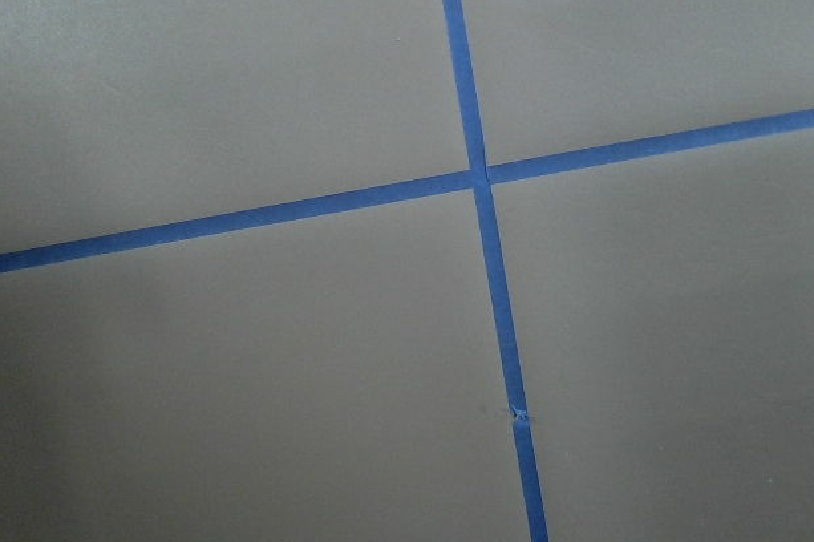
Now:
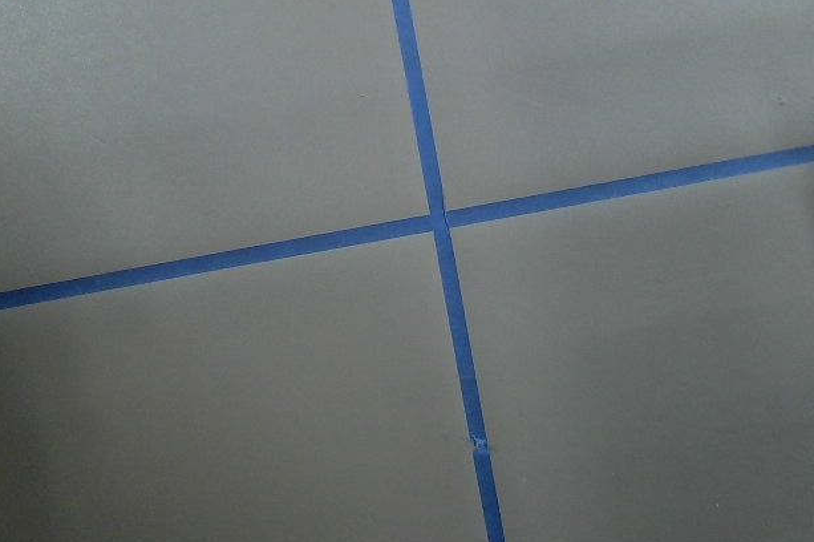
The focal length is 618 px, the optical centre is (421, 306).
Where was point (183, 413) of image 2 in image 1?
[205, 382]
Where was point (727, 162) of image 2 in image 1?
[791, 115]
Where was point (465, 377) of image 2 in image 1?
[505, 345]
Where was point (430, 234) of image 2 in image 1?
[470, 191]
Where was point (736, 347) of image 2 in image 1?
[795, 314]
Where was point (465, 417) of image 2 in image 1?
[504, 388]
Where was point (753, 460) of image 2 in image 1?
[809, 434]
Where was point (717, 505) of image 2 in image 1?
[770, 481]
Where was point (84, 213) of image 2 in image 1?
[97, 167]
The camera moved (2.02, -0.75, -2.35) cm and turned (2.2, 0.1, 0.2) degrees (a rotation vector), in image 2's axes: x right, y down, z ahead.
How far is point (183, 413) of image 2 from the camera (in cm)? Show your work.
Same point in image 1: (205, 382)
Lens distortion: small
With the camera's turn undone = (205, 382) rotated by (-2.2, -0.1, -0.2) degrees = (203, 407)
Disparity in x = 203 - 183 = 20 px
Pixels from centre = 203 - 421 = -218 px
Depth = (focal length * move right - pixels from centre * move ahead) / disparity = (618 * 2.02 - (-218) * (-2.35)) / 20 = (1248.36 - 512.3) / 20 = 736.06 / 20 = 36.8 cm
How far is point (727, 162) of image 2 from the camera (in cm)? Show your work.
Same point in image 1: (791, 115)
Lens distortion: small
With the camera's turn undone = (791, 115) rotated by (-2.2, -0.1, -0.2) degrees = (785, 140)
Disparity in x = 785 - 727 = 58 px
Pixels from centre = 785 - 421 = 364 px
Depth = (focal length * move right - pixels from centre * move ahead) / disparity = (618 * 2.02 - 364 * (-2.35)) / 58 = (1248.36 - (-855.4)) / 58 = 2103.76 / 58 = 36.3 cm
